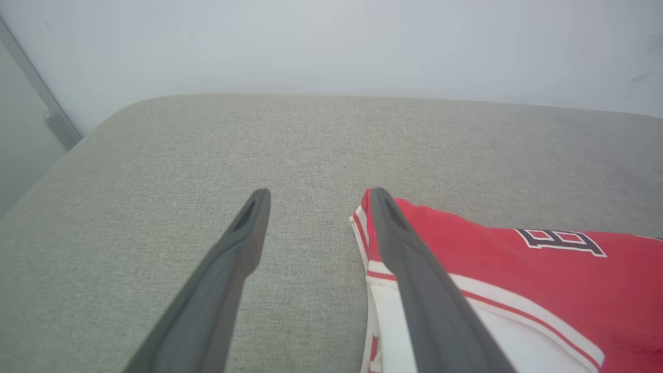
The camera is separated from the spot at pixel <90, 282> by 19.3 centimetres.
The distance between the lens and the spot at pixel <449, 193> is 26.6 centimetres.
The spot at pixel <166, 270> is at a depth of 20.0 centimetres.
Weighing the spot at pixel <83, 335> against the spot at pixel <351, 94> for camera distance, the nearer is the spot at pixel <83, 335>.
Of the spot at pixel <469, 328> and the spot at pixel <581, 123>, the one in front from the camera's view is the spot at pixel <469, 328>.
